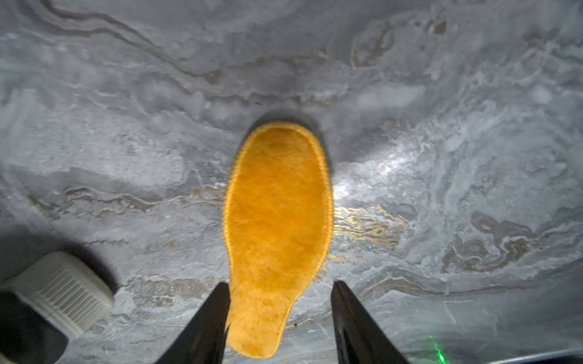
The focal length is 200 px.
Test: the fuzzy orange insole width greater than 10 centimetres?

no

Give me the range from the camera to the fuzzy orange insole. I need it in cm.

approximately 14.2 centimetres

